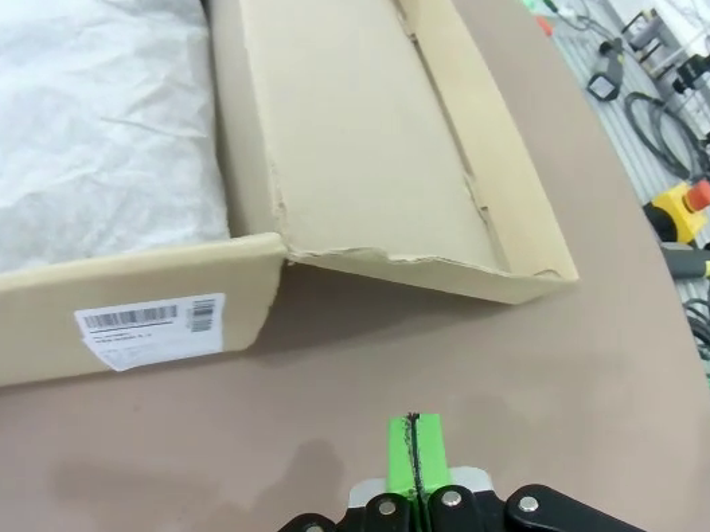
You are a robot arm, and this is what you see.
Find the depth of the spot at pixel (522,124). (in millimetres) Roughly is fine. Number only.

397

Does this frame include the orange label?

nope

